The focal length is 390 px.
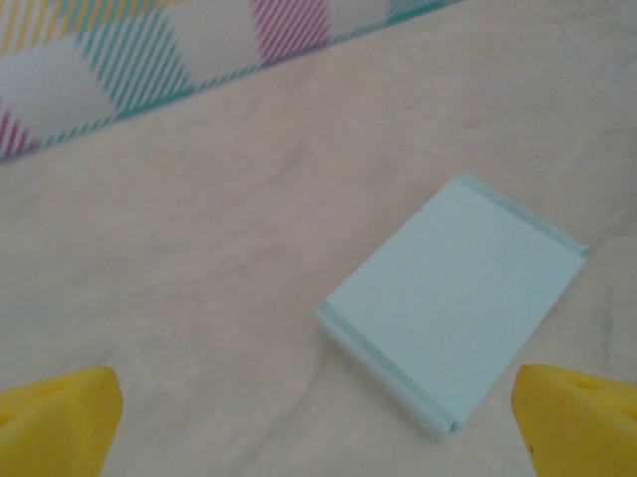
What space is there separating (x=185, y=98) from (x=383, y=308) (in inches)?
12.60

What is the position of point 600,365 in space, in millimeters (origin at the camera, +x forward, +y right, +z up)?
(255, 190, -83)

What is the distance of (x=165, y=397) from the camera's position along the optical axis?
10.19 inches

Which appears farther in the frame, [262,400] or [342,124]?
[342,124]

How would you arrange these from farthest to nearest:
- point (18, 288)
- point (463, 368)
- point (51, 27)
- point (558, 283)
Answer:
point (51, 27) → point (18, 288) → point (558, 283) → point (463, 368)

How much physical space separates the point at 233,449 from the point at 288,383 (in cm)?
5.1

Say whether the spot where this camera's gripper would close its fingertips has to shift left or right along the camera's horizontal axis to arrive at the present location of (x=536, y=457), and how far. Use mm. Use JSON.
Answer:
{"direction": "right", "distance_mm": 49}

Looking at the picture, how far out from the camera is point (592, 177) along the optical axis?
0.336 meters

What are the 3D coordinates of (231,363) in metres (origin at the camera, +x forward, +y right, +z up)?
(0.268, -0.056, -0.085)

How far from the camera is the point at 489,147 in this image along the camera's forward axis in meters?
0.360

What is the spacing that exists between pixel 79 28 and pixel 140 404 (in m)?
0.331

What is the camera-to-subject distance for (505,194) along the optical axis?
0.331 m

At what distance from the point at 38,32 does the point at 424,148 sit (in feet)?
1.178

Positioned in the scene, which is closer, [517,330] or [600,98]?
[517,330]

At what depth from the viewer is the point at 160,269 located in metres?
0.310

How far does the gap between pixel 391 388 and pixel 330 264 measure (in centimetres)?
10.9

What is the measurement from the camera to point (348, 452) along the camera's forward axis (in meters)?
0.236

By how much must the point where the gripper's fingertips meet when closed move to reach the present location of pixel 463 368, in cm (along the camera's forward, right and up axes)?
(12.5, 8.4, -3.7)

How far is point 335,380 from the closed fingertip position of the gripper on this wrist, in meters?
0.177

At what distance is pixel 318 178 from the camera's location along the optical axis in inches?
13.79

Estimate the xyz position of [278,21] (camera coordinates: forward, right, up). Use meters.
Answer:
(0.432, -0.039, 0.244)

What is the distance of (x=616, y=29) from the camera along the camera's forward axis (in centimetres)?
44.4

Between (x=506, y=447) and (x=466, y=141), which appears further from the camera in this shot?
(x=466, y=141)

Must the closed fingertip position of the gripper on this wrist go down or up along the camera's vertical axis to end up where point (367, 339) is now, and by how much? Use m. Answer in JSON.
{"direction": "down", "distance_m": 0.024}

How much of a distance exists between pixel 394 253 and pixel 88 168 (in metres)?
0.302

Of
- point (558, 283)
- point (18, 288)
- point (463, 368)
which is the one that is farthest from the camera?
point (18, 288)

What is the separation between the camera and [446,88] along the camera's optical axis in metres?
0.404
